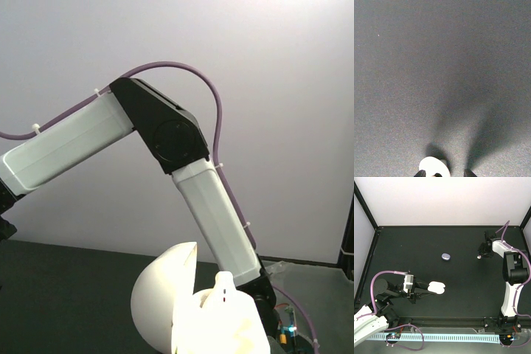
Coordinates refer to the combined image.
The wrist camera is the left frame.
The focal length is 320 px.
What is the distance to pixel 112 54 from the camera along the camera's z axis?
738 mm

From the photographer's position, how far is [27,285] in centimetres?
66.3

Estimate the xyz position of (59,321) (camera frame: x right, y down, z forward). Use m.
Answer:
(-0.197, 0.245, 0.572)

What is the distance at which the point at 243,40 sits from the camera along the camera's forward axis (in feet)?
2.24

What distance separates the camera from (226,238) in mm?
421

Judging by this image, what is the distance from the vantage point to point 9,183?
41.4 centimetres

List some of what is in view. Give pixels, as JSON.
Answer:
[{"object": "white earbud", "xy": [223, 289]}, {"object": "case", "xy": [161, 306]}]

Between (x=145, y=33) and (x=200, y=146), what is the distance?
1.462 feet

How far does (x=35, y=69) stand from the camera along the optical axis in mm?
774

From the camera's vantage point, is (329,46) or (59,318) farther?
(329,46)

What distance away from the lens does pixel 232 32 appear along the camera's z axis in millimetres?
683

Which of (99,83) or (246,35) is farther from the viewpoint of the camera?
(99,83)

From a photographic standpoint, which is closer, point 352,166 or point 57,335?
point 57,335

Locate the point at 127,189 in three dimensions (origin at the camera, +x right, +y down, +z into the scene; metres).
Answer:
(-0.118, 0.030, 0.812)

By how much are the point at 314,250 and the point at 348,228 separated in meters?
0.10

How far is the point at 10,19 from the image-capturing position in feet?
2.47

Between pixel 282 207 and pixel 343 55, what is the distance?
0.37 meters

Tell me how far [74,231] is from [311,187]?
60.5 centimetres
